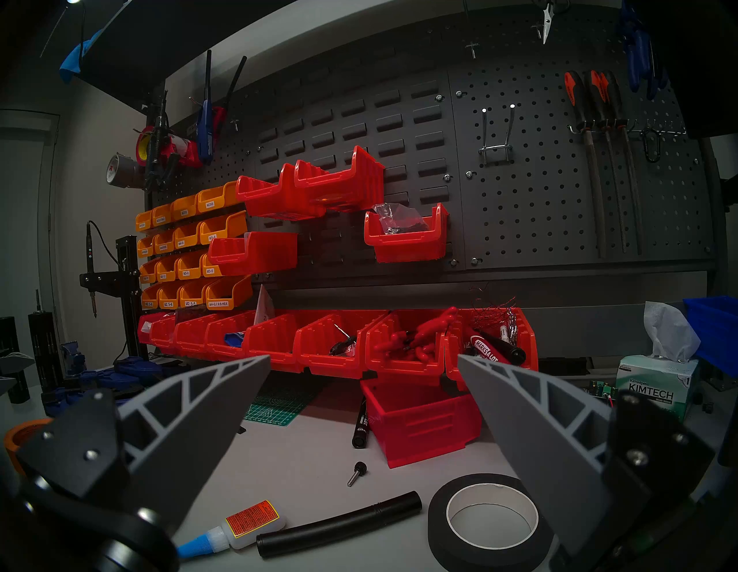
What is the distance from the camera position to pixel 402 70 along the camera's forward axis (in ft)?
1.632

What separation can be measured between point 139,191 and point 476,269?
1.306 metres

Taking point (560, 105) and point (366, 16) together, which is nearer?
point (560, 105)

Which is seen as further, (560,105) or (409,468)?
(560,105)

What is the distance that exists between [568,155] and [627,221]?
143 millimetres

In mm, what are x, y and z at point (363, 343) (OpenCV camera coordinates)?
(0, 82, 382)

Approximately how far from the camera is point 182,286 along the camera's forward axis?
27.02 inches

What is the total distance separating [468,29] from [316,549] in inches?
30.95

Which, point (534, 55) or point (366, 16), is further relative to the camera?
point (366, 16)

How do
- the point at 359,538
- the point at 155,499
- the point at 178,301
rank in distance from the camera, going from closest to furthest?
the point at 155,499, the point at 359,538, the point at 178,301

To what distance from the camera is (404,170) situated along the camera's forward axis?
1.694 ft

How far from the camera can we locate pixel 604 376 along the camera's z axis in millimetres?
456

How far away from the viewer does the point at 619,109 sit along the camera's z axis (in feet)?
1.121

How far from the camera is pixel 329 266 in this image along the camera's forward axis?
595 mm

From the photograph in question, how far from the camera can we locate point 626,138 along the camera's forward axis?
1.158ft

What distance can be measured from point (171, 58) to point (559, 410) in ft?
3.642

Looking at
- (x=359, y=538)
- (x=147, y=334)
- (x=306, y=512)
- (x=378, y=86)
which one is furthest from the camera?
(x=147, y=334)

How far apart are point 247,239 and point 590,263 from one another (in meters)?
0.573

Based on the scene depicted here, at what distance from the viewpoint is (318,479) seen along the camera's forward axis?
12.03 inches

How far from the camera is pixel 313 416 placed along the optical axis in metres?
0.456

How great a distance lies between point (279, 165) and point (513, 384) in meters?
0.666

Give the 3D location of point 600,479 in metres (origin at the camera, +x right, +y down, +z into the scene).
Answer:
(0.047, 0.039, 0.043)

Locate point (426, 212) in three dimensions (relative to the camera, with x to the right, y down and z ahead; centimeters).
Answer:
(11.4, -13.0, 50.9)
